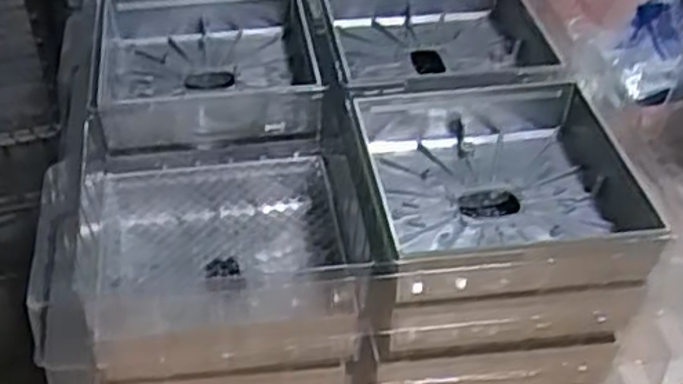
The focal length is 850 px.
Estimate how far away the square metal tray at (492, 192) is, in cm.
46.0
